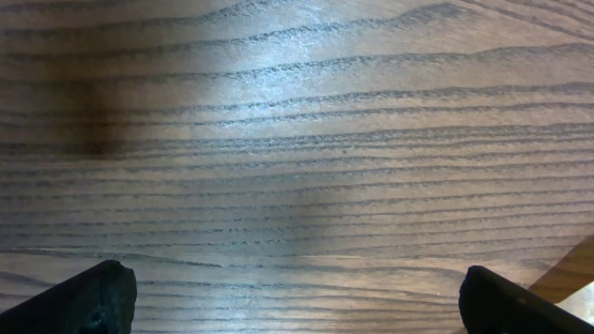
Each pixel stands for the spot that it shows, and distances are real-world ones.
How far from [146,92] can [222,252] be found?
0.071 meters

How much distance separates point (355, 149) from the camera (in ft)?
0.499

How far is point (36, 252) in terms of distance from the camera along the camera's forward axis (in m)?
0.127

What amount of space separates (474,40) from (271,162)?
0.349 ft

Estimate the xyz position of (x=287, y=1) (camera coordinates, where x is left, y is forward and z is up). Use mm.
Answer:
(4, 129, 62)

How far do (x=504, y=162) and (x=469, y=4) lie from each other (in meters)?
0.080

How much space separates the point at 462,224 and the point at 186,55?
0.154 metres

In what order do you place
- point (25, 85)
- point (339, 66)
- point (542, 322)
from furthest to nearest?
1. point (339, 66)
2. point (25, 85)
3. point (542, 322)

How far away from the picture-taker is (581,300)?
18.9cm

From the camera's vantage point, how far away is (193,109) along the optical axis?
0.425ft

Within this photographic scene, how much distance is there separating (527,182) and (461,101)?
65 mm

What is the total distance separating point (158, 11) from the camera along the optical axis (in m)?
0.118

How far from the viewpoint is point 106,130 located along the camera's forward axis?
12.3 cm

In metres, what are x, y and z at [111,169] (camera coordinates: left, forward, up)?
(0.068, 0.127, -0.001)

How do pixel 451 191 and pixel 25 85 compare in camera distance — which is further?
pixel 451 191

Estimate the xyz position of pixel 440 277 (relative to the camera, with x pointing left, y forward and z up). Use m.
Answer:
(-0.076, 0.185, -0.059)

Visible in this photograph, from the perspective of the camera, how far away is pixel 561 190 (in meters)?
0.194

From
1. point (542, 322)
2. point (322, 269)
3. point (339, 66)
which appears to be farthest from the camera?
point (322, 269)

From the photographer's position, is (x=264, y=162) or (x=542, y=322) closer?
(x=542, y=322)

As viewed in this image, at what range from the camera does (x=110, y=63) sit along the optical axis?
0.387 ft

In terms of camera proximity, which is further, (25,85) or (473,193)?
(473,193)

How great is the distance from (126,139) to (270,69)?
0.059 metres

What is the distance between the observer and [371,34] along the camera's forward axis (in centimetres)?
14.1
